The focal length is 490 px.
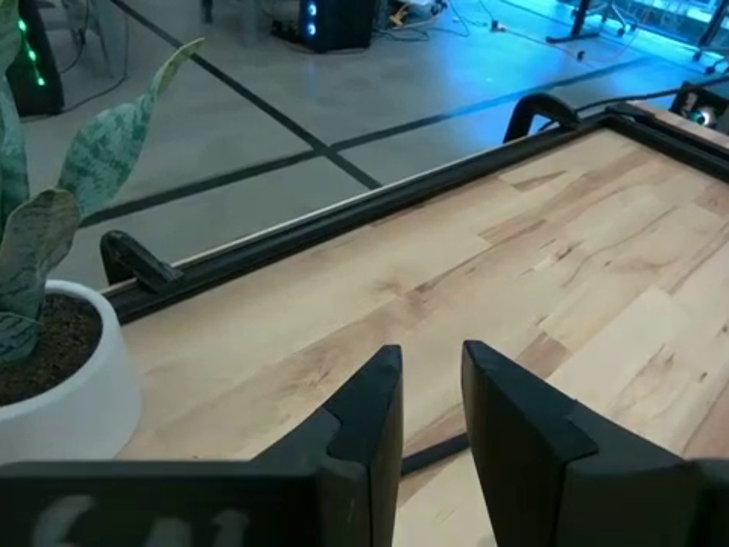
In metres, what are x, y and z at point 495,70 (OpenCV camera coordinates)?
(0.946, -1.458, 3.505)

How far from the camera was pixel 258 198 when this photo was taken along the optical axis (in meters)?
1.990

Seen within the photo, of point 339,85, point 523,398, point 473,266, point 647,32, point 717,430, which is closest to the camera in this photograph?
point 523,398

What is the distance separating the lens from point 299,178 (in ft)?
7.005

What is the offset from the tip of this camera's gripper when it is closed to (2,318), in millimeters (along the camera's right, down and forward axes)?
(-175, 0, 114)

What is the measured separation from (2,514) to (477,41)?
177.55 inches

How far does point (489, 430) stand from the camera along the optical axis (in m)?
0.083

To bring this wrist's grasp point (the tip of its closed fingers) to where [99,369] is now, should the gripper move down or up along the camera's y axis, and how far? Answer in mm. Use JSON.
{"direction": "down", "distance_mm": 30}

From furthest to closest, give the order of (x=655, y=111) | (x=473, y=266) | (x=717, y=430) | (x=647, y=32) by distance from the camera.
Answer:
1. (x=647, y=32)
2. (x=655, y=111)
3. (x=473, y=266)
4. (x=717, y=430)

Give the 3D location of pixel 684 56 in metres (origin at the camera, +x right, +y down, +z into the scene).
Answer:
(2.884, -1.954, 4.299)

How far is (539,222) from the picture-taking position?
53.5cm

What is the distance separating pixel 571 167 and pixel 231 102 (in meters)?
2.349

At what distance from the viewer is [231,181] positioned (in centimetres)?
205.7

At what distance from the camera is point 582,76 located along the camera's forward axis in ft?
11.903

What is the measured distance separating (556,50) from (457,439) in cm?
451.9

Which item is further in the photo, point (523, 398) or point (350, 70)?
point (350, 70)

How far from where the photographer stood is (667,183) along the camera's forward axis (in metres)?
0.645

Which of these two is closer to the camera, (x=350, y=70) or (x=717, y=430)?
(x=717, y=430)

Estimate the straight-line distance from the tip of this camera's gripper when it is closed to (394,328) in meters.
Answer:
0.286

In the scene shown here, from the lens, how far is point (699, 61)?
4265 millimetres

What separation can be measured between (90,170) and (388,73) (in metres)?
3.273

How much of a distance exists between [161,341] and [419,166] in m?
2.087

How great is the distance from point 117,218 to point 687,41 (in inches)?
195.75

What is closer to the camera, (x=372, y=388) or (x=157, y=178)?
(x=372, y=388)

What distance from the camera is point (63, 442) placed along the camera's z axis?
0.836ft

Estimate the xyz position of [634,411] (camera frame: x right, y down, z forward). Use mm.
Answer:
(201, 103, 356)

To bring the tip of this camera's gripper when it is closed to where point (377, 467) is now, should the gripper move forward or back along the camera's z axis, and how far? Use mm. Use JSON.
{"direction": "back", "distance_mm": 48}
